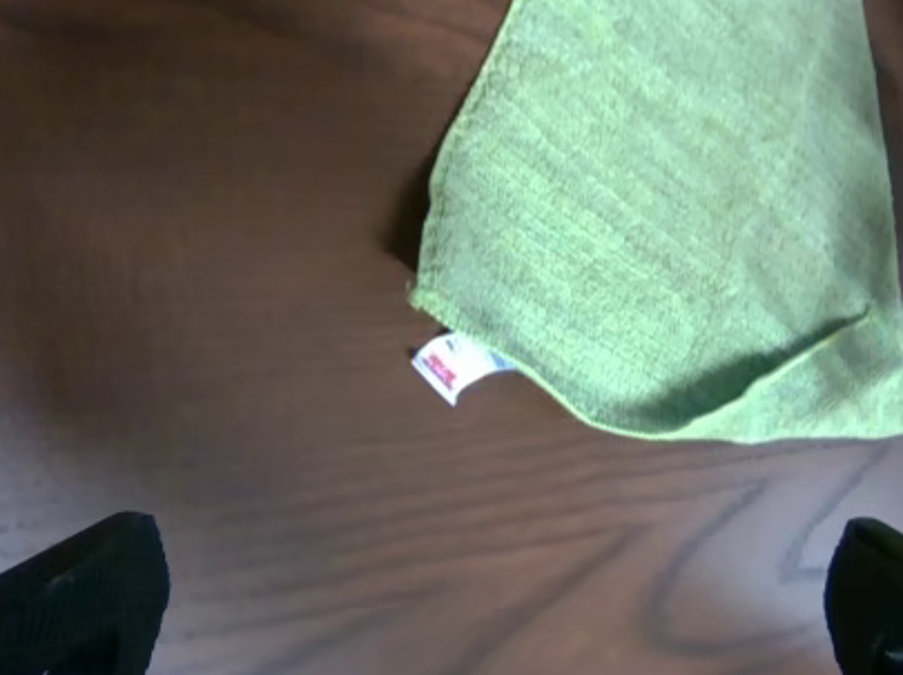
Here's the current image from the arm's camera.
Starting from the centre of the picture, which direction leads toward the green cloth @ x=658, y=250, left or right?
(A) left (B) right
(B)
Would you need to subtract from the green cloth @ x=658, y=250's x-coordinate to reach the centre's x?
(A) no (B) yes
(B)
